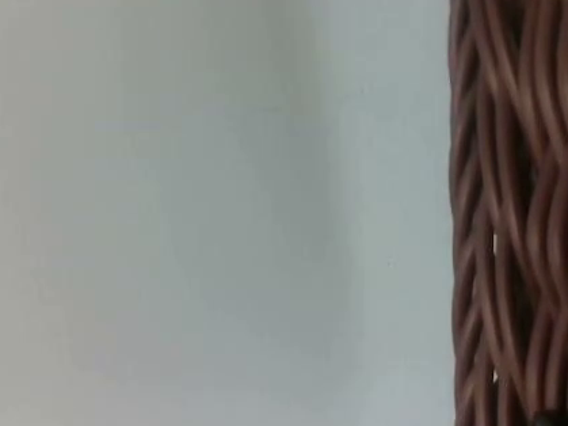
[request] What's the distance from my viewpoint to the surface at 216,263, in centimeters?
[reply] 35.4 centimeters
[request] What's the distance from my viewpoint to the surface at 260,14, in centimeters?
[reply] 36.7 centimeters
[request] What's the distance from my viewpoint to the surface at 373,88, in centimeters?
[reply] 39.1 centimeters
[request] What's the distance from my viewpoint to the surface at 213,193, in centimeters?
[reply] 35.5 centimeters
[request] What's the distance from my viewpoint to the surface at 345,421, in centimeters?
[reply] 37.8 centimeters
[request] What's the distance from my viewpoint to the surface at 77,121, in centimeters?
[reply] 33.2 centimeters
